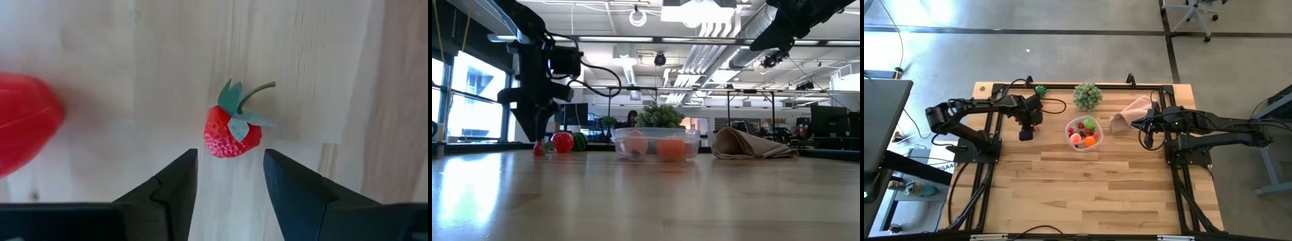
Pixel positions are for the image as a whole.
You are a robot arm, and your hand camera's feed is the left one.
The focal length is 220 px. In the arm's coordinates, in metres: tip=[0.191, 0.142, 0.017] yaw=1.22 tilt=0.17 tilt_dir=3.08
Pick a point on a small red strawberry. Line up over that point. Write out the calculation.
Small red strawberry: at (233, 131)
Where the gripper would land: (234, 153)
Error right in the image: about -0.002 m
Error up in the image: about 0.013 m
Image right, in the arm's axes = (cos(yaw), sin(yaw)) = (cos(1.22), sin(1.22)) = (0.344, 0.939)
Image up, in the arm's axes = (-sin(yaw), cos(yaw)) = (-0.939, 0.344)
Move = error right * image right + error up * image up = -0.002 * (0.344, 0.939) + 0.013 * (-0.939, 0.344) = (-0.013, 0.003) m
Target = tip + move = (0.191, 0.142) + (-0.013, 0.003) = (0.178, 0.145) m
Distance to move = sqrt((-0.013)^2 + 0.003^2) = 0.013 m
Lined up to begin with (within 0.02 m)? 0.013 < 0.02, so yes
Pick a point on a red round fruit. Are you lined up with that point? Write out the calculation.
Red round fruit: at (27, 124)
Where the gripper would land: (234, 153)
Error right in the image: about -0.114 m
Error up in the image: about 0.017 m
Image right, in the arm's axes = (cos(yaw), sin(yaw)) = (cos(1.22), sin(1.22)) = (0.344, 0.939)
Image up, in the arm's axes = (-sin(yaw), cos(yaw)) = (-0.939, 0.344)
Move = error right * image right + error up * image up = -0.114 * (0.344, 0.939) + 0.017 * (-0.939, 0.344) = (-0.055, -0.101) m
Target = tip + move = (0.191, 0.142) + (-0.055, -0.101) = (0.136, 0.041) m
Distance to move = sqrt((-0.055)^2 + (-0.101)^2) = 0.115 m
Lined up (within 0.02 m)? 0.115 >= 0.02, so no
